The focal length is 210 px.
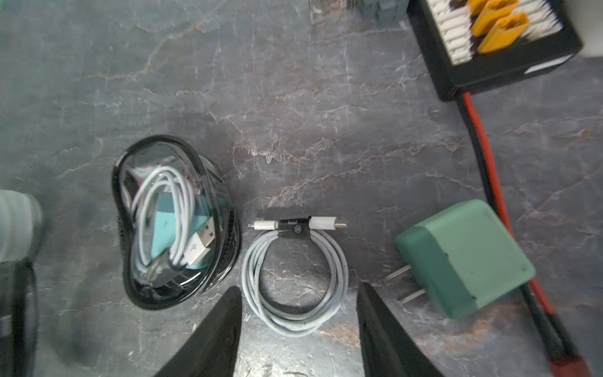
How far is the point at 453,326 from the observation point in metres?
0.122

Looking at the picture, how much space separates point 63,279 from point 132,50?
21.4 cm

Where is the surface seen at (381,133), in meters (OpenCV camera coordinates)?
(0.060, -0.032, 0.149)

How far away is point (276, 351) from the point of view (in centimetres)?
13.9

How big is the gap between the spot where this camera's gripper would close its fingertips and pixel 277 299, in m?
0.057

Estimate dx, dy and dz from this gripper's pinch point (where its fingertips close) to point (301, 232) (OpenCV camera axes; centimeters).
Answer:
(0.3, -1.9, 4.7)

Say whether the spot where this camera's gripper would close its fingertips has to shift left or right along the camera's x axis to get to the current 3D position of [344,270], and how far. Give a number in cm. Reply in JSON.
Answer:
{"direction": "right", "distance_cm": 3.0}

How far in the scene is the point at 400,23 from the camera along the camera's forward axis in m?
0.160

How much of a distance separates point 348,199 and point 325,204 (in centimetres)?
1.6

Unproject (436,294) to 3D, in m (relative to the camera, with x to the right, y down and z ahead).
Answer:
(0.070, 0.052, 0.105)

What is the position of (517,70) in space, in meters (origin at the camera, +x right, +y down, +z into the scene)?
(0.130, -0.061, 0.123)

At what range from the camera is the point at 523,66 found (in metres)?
0.122

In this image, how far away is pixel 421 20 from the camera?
14.6cm

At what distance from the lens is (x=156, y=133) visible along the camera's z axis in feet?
0.632

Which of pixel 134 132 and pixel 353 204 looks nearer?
pixel 353 204

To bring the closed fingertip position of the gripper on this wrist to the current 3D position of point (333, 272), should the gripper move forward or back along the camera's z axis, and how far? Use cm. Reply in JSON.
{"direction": "forward", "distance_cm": 4.3}

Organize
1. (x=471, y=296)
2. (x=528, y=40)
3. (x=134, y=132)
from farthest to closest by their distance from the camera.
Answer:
(x=134, y=132) → (x=528, y=40) → (x=471, y=296)

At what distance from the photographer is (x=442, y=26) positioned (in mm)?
136

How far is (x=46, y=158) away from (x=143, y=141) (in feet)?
0.554

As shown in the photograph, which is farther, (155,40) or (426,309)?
(155,40)

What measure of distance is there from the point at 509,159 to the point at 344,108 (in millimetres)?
107

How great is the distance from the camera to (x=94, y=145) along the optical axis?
0.677 ft

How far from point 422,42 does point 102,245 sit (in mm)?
297

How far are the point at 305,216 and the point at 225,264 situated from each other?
64 millimetres

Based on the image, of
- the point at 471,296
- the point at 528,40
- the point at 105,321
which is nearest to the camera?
the point at 471,296

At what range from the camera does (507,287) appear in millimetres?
99

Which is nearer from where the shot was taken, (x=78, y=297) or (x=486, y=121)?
(x=486, y=121)
